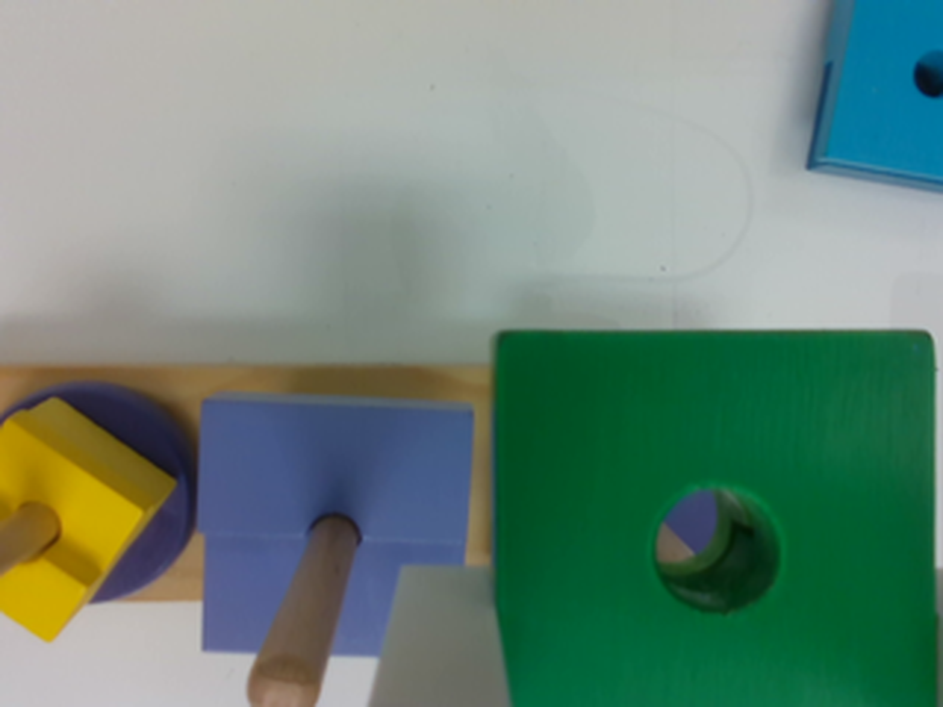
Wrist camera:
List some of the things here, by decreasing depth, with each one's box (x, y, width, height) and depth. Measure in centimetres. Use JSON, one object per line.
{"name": "blue block", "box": [807, 0, 136, 189], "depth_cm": 31.9}
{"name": "purple round disc", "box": [0, 380, 194, 224], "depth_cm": 30.3}
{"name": "yellow block", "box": [0, 398, 177, 244], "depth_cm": 27.0}
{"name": "purple rectangular block", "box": [203, 536, 263, 121], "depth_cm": 26.4}
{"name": "blue block", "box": [197, 395, 277, 262], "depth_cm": 25.4}
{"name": "purple rectangular block", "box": [197, 395, 275, 147], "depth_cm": 25.4}

